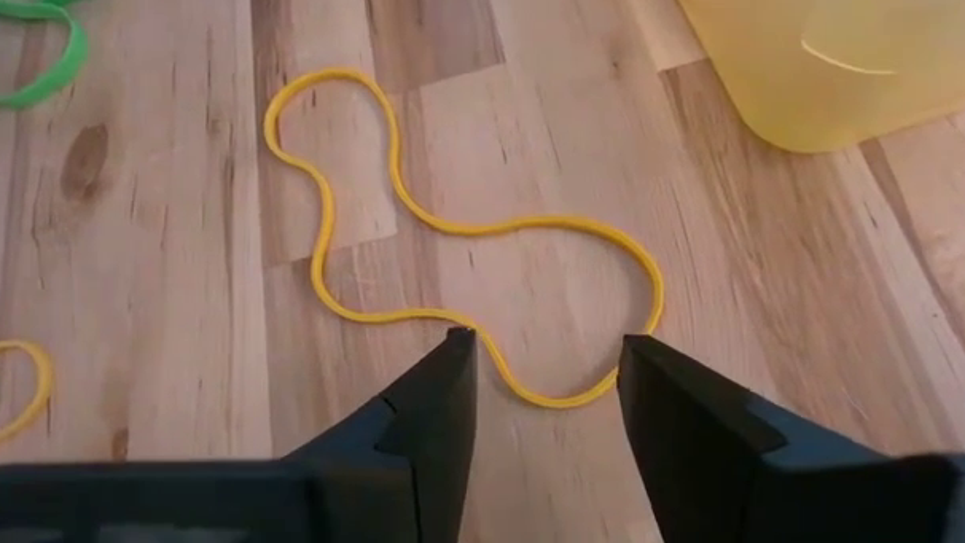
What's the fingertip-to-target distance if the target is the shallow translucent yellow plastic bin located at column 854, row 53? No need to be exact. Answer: Approximately 8 cm
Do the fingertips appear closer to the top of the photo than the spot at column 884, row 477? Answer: Yes
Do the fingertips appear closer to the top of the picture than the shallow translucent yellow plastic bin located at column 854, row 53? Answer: No
